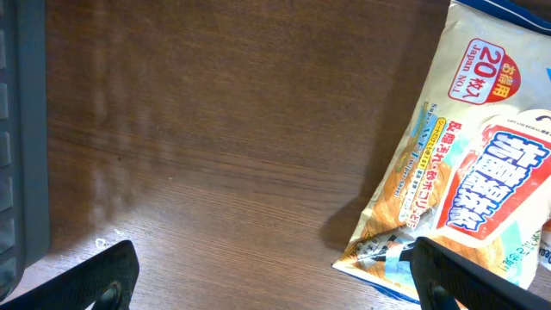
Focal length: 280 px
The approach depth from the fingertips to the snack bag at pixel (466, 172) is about 9 centimetres.
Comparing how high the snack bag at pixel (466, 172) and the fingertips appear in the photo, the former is higher.
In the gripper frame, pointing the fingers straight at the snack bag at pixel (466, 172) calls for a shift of 13 centimetres right and 2 centimetres down.
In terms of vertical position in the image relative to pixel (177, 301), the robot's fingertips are further up.
